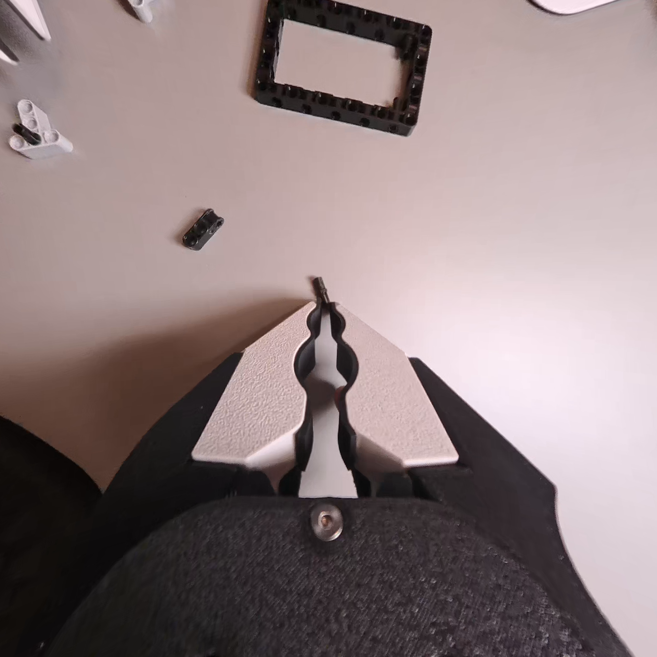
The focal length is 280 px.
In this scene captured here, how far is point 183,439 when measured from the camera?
0.222ft

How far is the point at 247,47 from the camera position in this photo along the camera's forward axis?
0.15 m

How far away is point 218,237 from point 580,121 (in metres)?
0.23

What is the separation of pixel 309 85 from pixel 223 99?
1.89 inches

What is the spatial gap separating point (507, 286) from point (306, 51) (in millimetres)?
176

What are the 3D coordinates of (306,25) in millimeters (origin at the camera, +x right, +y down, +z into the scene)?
(-12, -168, 153)

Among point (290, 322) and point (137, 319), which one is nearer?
point (290, 322)

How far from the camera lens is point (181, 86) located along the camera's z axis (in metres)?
0.15

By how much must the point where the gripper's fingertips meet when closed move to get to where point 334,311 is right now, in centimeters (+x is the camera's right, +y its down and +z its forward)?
(0.3, 0.7, -2.9)

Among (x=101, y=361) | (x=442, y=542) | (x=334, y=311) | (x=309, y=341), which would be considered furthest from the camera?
(x=101, y=361)

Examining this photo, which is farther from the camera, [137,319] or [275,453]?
[137,319]

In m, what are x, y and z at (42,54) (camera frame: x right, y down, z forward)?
(-0.148, -0.142, 0.143)

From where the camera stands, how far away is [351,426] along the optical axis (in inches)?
2.81

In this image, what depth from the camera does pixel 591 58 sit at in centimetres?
16.5

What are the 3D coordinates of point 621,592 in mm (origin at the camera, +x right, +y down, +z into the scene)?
(183, 165, 172)

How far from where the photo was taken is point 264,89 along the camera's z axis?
147mm

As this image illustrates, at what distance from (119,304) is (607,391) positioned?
289 millimetres

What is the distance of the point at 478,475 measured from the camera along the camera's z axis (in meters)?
0.06

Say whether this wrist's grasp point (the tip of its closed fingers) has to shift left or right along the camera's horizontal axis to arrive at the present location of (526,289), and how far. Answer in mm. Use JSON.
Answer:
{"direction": "right", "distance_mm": 118}

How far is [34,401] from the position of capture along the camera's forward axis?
0.14 m

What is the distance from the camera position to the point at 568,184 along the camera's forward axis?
0.543ft

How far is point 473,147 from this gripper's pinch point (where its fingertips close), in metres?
0.12

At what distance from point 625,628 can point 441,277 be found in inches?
9.80

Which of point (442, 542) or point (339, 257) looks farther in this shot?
point (339, 257)

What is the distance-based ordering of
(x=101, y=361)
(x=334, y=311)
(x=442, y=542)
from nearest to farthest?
(x=442, y=542) < (x=334, y=311) < (x=101, y=361)

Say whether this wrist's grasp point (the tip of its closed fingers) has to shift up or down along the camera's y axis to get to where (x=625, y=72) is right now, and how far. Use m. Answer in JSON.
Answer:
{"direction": "up", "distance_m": 0.140}

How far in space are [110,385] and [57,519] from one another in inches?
2.49
